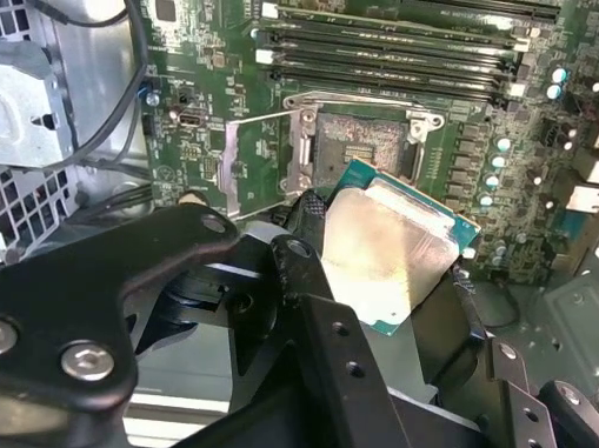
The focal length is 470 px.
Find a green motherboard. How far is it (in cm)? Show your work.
Location: (463, 97)
Opposite edges: (147, 141), (594, 141)
Size in the image = 594 - 147 = 447 px
True size: about 29.1 cm
Distance from the camera = focal length * true size / size in the image = 470 * 29.1 / 447 = 30.6 cm
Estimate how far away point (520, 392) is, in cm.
9.8
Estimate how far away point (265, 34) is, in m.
0.26
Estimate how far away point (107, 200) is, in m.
0.34
